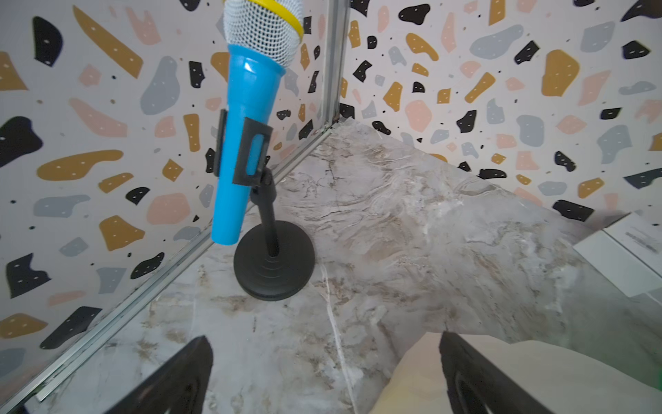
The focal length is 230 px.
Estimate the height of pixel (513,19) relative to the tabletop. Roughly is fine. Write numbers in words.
Nine inches.
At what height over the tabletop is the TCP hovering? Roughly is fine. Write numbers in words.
Eight inches.
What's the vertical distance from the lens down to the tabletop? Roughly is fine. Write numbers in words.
Twelve inches.
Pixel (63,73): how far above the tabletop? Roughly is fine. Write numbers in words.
Eight inches.
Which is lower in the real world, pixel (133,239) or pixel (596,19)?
Pixel (133,239).
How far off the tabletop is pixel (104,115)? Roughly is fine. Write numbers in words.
Seven inches.
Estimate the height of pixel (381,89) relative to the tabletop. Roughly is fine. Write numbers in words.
Three inches.
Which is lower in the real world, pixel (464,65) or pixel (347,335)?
Pixel (347,335).
